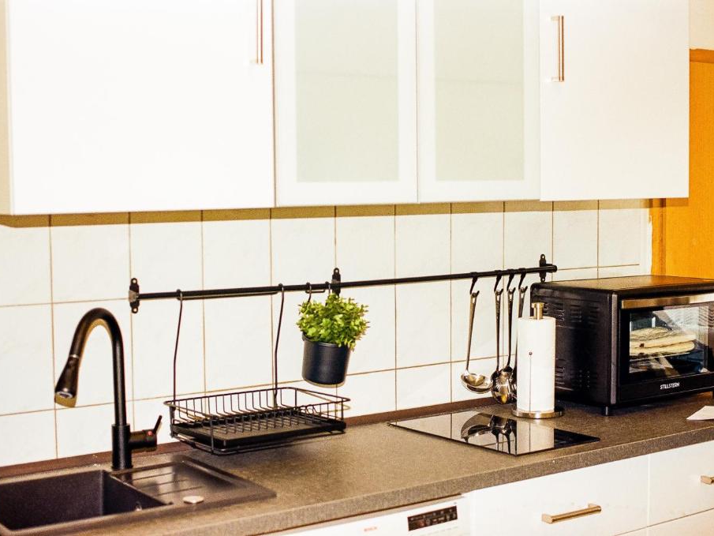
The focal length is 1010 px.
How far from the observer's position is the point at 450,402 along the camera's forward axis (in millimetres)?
2871

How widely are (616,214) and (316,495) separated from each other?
163 cm

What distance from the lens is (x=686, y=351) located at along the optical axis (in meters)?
2.82

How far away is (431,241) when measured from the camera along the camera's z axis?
2803 mm

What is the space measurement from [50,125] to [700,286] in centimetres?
183

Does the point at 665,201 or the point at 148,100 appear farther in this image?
the point at 665,201

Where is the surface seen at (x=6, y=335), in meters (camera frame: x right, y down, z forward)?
(-0.76, 0.15, 2.18)

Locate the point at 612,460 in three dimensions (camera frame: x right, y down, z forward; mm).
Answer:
(604, 455, 2381)

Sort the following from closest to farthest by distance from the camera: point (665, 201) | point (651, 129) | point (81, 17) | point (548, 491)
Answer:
point (81, 17)
point (548, 491)
point (651, 129)
point (665, 201)

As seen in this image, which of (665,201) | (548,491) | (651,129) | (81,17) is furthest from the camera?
(665,201)

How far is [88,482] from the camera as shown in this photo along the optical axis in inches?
86.6

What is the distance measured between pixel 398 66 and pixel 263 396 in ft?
2.89

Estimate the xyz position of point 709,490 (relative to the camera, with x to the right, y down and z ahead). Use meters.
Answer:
(0.91, 0.57, 2.59)

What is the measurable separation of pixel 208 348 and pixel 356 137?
632 mm

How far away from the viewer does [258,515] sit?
6.13 feet

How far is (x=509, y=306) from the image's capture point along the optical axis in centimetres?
294

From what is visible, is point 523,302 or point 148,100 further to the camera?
point 523,302

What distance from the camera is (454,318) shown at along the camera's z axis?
2.86 meters

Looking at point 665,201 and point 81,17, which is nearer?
point 81,17

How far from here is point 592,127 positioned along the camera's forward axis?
2.62 meters

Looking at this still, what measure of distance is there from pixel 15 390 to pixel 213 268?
0.54 metres

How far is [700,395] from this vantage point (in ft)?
9.81

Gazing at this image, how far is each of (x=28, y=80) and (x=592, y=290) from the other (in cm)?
156
